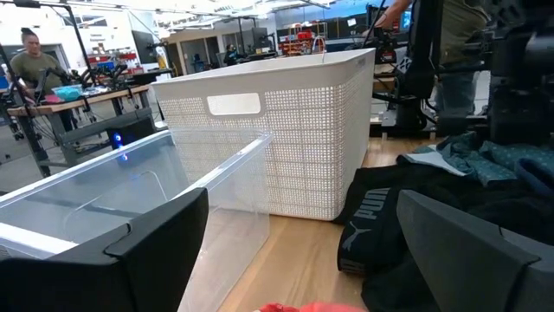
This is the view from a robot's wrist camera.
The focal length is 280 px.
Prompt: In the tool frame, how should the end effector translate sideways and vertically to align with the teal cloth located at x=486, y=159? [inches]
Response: The alignment correction needed for the teal cloth located at x=486, y=159 in gripper coordinates is 11.6 in to the right and 3.4 in down.

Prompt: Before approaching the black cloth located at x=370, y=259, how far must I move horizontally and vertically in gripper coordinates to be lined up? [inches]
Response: Move 3.0 in to the right and 5.0 in down.

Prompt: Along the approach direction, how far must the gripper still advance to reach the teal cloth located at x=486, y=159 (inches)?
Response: 11.4 in or so.

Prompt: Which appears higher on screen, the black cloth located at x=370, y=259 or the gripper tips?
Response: The gripper tips are higher in the 2D image.

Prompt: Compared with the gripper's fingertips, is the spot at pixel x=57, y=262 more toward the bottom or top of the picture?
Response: The spot at pixel x=57, y=262 is closer to the bottom edge than the gripper's fingertips.

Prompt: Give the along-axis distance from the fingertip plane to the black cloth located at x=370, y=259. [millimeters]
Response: The black cloth located at x=370, y=259: 123 mm.

